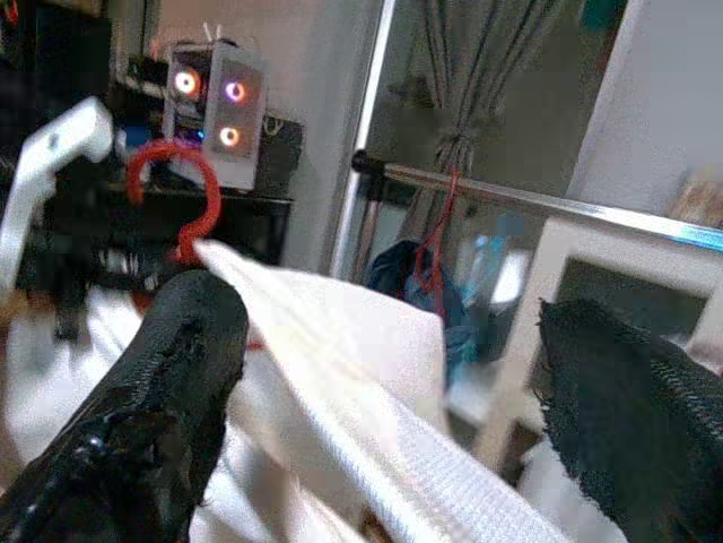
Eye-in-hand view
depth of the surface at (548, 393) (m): 0.093
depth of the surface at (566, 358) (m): 0.090
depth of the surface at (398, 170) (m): 0.720
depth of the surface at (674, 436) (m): 0.064
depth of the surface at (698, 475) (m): 0.060
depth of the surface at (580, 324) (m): 0.089
